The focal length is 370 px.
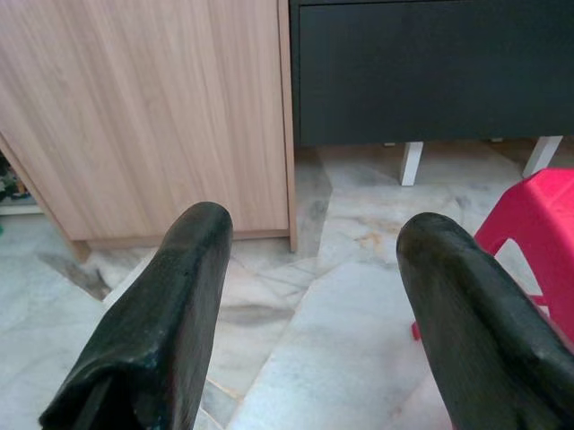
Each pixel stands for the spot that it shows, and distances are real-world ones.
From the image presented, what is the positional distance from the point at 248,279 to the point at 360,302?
0.279 metres

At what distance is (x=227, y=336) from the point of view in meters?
0.798

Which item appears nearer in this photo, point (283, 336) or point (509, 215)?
point (509, 215)

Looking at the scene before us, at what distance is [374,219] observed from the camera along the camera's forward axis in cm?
106.9

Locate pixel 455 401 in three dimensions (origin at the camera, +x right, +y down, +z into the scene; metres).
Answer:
(0.035, 0.040, 0.077)

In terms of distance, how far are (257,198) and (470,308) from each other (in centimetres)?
78.2

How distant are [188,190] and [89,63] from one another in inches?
12.09

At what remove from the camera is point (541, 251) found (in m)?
0.406

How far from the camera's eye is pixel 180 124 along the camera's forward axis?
2.318 ft

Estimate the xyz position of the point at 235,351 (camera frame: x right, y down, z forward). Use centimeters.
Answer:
(-11.4, 29.2, 77.3)

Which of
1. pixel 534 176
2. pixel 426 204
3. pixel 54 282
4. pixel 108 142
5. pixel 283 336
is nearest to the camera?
pixel 534 176

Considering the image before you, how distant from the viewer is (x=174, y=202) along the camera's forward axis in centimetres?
83.8

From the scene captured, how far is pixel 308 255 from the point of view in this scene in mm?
968

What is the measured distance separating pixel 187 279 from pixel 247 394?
72.5 cm

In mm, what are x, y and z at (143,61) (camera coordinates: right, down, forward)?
(-249, -261, 621)

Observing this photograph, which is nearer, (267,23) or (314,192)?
(267,23)

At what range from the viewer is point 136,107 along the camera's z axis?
2.221ft

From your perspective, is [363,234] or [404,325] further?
[363,234]

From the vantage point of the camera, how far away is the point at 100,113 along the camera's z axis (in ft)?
2.238

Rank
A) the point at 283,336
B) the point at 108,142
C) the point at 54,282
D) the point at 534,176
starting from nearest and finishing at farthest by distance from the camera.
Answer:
the point at 534,176 < the point at 108,142 < the point at 283,336 < the point at 54,282

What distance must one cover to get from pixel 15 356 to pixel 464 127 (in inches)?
45.97

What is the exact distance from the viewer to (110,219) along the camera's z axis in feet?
2.837

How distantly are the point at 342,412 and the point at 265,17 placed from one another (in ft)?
2.311
